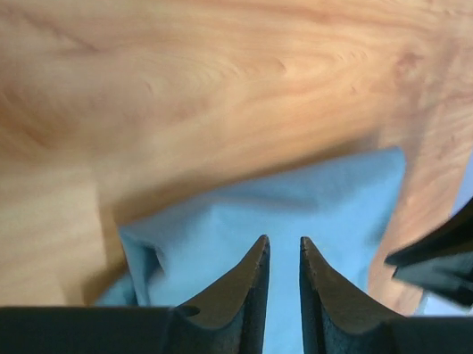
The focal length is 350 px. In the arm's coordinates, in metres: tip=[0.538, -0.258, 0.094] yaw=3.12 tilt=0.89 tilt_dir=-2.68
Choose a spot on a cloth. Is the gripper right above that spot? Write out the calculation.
Cloth: pixel (338, 201)
Going straight down, the gripper lands at: (205, 200)
Offset right in the picture ≈ 0.103 m
Offset up in the picture ≈ -0.038 m
Picture right, in the arm's axes = (cos(yaw), sin(yaw)) = (cos(3.12), sin(3.12)) = (-1.000, 0.022)
Picture up, in the arm's axes = (-sin(yaw), cos(yaw)) = (-0.022, -1.000)
Move = offset right · picture right + offset up · picture up = 0.103 · (-1.000, 0.022) + (-0.038) · (-0.022, -1.000) = (-0.102, 0.040) m
Goal = tip + move = (0.538, -0.258) + (-0.102, 0.040) = (0.436, -0.218) m
Distance to move = √((-0.102)² + 0.040²) = 0.110 m
Lined up (within 0.02 m)? 0.110 ≥ 0.02, so no
